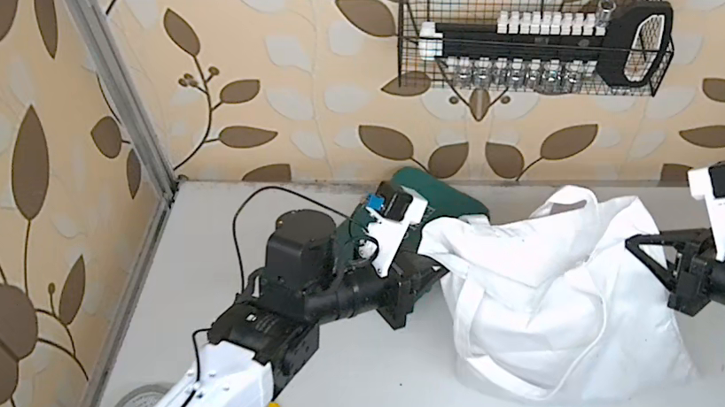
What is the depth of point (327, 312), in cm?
65.5
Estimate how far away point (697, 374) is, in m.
0.88
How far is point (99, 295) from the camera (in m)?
1.00
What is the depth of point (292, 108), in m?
1.13
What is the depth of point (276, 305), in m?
0.62
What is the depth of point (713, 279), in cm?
62.5
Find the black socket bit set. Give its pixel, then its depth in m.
(629, 44), 0.852 m
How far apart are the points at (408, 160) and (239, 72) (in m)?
0.33
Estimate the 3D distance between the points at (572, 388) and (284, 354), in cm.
49.4
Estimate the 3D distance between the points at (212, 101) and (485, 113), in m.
0.47
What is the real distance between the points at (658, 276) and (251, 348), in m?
0.41
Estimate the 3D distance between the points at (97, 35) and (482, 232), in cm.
69.2
